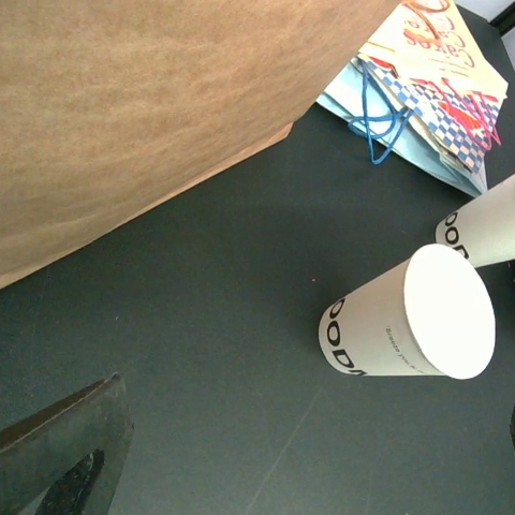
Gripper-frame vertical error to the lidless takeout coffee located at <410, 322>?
68 mm down.
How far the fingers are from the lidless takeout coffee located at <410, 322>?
160 mm.
